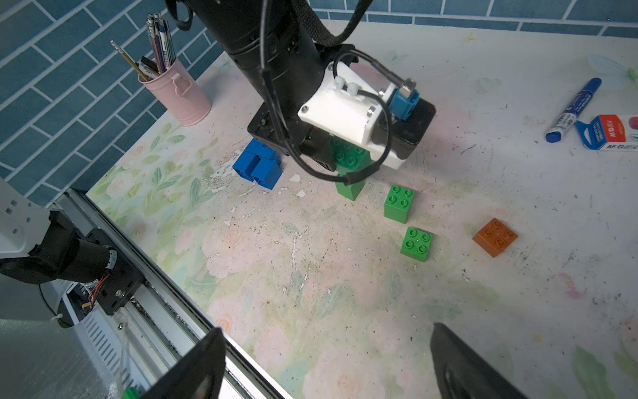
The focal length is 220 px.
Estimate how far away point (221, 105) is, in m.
0.568
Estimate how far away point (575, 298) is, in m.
0.243
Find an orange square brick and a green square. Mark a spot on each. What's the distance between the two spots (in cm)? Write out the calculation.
Orange square brick: pixel (495, 237), depth ≈ 27.1 cm
Green square: pixel (415, 248), depth ≈ 28.9 cm
Gap across the image ≈ 9.1 cm
Depth gap = 28.9 − 27.1 = 1.8 cm
Straight-line distance = √(gap across the image² + depth gap²) = √(9.1² + 1.8²) = 9.3 cm
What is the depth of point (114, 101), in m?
0.570
